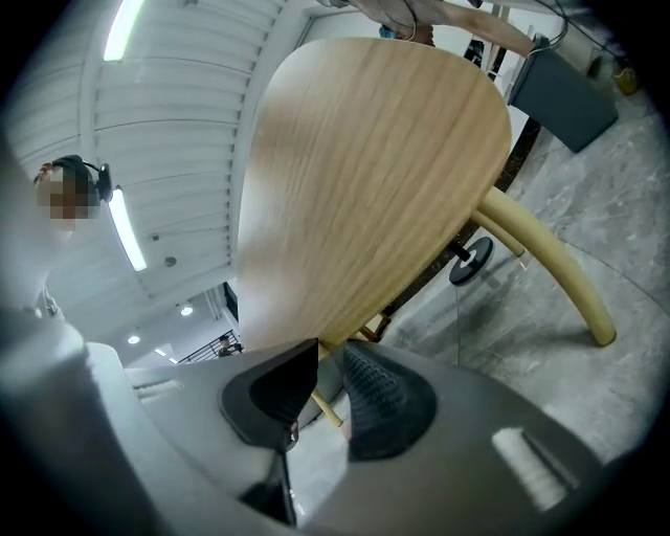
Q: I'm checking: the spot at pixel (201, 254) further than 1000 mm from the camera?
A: Yes.
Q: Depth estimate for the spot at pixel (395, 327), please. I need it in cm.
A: 93.4
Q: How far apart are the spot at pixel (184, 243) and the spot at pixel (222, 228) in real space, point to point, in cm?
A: 69.3
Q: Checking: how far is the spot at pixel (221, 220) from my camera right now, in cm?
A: 237.1
